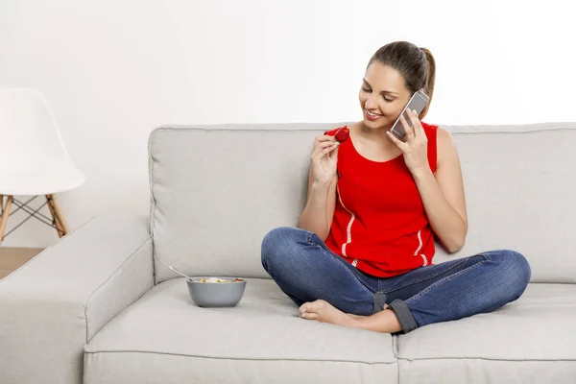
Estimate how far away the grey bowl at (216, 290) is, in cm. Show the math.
Edges: (186, 284), (246, 284)
True span ≈ 14.8 cm
Apparent span = 246 - 186 = 60 px
Focal length ≈ 830 px
Depth = focal length · true span / apparent span = 830 · 14.8 / 60 = 204.7 cm
